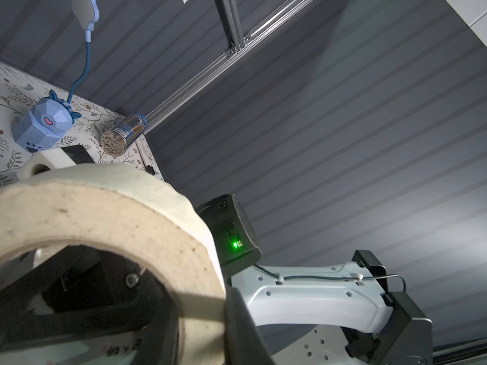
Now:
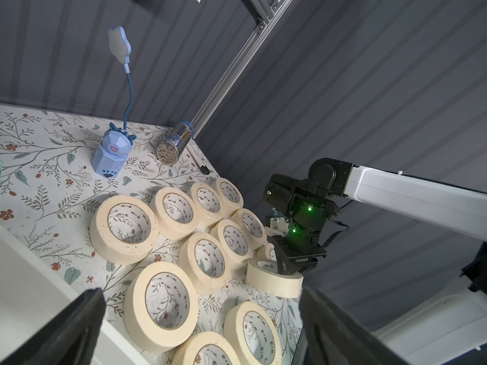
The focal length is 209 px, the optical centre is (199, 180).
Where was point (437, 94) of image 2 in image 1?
[346, 158]
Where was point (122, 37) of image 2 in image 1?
[91, 0]
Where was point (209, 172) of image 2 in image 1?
[154, 173]
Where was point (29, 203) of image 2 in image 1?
out of view
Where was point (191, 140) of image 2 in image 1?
[142, 136]
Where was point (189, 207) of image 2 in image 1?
hidden
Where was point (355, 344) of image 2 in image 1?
on the gripper
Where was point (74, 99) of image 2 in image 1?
[5, 44]
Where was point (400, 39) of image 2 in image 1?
[332, 107]
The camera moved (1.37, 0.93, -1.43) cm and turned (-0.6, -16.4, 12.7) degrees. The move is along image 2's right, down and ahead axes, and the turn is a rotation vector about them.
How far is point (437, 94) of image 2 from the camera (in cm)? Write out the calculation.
In image 1: (346, 158)
Lens distortion: small, but non-square pixels can throw off triangulation
Depth ≈ 50.6 cm
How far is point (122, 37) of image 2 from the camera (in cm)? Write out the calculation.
In image 1: (91, 0)
Lens distortion: small, but non-square pixels can throw off triangulation
Depth ≈ 33.5 cm
